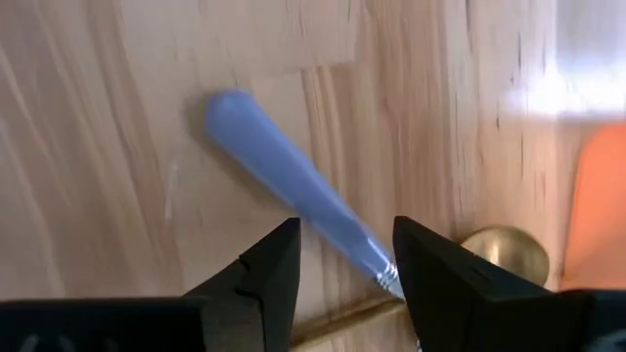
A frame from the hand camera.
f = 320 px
Prompt: Camera-to-purple-handled spoon at (279,171) range?
Options: 8.7 inches | 4.4 inches | 16.9 inches | 33.1 inches
Response: 4.4 inches

Prompt: how far left-right is the purple-handled spoon at (279,171) relative to the hand
Options: left: 1.0 inches | right: 1.0 inches
Response: left: 1.0 inches

Prompt: Up or down, going by the wrist camera, to point the end effector at the gold spoon at (504,248)?
Options: down | up
Response: down

Prompt: In the end effector frame, what up/down move lines me up with the purple-handled spoon at (279,171) (inches)?
Response: up: 0.7 inches

